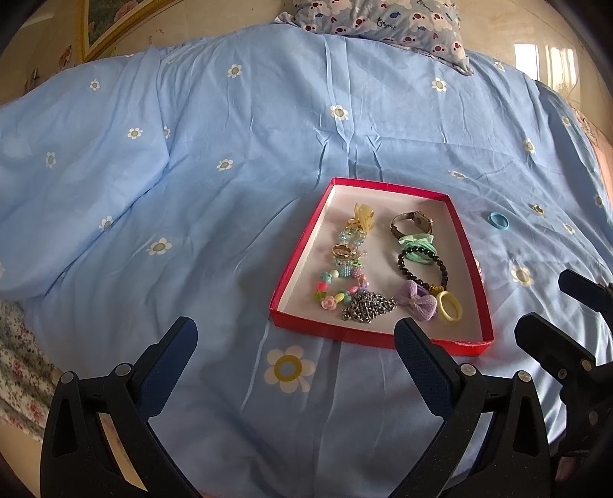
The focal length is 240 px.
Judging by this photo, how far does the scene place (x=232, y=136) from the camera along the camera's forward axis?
1.932 ft

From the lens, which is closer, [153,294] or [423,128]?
[153,294]

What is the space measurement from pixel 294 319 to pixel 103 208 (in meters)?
0.557

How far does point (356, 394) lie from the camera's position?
159 millimetres

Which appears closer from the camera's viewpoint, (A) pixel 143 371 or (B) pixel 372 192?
(A) pixel 143 371

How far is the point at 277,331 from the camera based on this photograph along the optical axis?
0.222m

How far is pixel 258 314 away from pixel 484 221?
0.388 metres

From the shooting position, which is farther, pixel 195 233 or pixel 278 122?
pixel 278 122

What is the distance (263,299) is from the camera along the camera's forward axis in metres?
0.250

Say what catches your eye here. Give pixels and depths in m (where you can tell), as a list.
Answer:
- red tray [382, 187]: 0.381 m
- blue hair band [498, 221]

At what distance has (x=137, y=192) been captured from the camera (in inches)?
21.10

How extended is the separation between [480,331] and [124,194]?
0.751 meters

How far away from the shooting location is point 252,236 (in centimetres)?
35.0

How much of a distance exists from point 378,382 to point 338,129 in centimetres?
54.1

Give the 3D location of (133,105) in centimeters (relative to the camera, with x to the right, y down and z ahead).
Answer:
(-54.0, -48.6, 53.5)

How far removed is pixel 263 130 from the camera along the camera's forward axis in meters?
0.565

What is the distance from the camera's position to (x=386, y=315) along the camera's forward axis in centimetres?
21.5

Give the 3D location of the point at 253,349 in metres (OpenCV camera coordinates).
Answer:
(-0.041, 0.095, 0.214)
